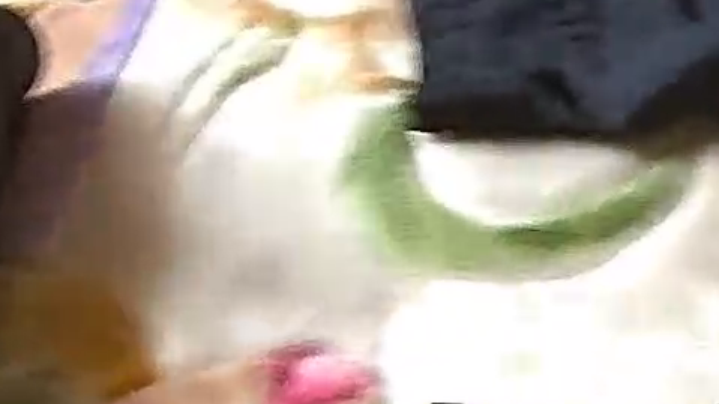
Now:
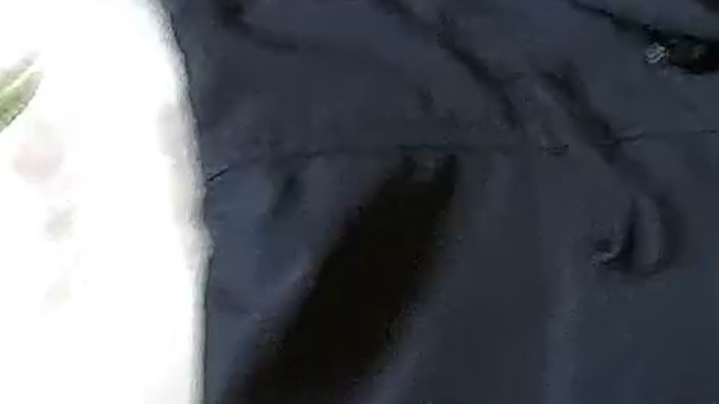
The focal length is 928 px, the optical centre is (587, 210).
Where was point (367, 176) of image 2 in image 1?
out of view
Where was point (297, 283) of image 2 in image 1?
out of view
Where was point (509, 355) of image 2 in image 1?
out of view
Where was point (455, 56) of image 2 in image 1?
out of view
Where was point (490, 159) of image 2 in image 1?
out of view
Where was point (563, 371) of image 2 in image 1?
out of view
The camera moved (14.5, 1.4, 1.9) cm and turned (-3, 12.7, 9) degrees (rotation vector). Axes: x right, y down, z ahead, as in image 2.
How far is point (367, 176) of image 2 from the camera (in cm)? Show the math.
In image 1: out of view, so can't triangulate
Depth ≈ 22.8 cm
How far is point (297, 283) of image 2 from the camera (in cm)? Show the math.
In image 1: out of view, so can't triangulate
Depth ≈ 20.1 cm
